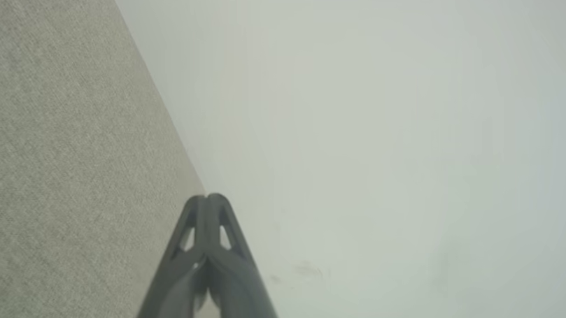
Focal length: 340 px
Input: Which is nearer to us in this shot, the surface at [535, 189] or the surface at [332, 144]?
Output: The surface at [332, 144].
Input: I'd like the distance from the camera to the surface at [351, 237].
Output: 88.0 centimetres.
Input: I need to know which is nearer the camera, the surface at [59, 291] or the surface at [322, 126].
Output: The surface at [59, 291].
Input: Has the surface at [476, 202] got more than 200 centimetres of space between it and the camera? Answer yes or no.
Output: No.
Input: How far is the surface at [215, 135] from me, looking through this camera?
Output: 68.9 centimetres.
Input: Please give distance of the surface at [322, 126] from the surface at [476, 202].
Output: 41.9 centimetres.
